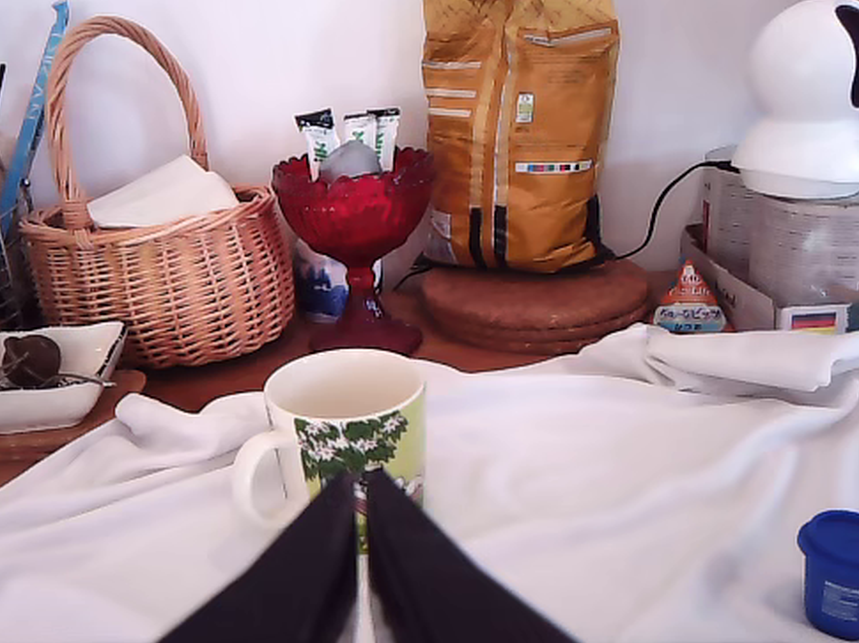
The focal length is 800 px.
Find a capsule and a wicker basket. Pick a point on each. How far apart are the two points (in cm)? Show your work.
Capsule: at (843, 571), depth ≈ 32.2 cm
Wicker basket: at (160, 257), depth ≈ 60.2 cm
Difference across the image ≈ 36.1 cm
Depth difference = 60.2 − 32.2 = 28.0 cm
Total distance = √(difference across the image² + depth difference²) = √(36.1² + 28.0²) = 45.7 cm
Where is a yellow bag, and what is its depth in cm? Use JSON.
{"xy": [519, 107], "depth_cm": 65.4}
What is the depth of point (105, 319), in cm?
62.7
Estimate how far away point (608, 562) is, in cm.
38.5
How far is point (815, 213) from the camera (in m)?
0.552
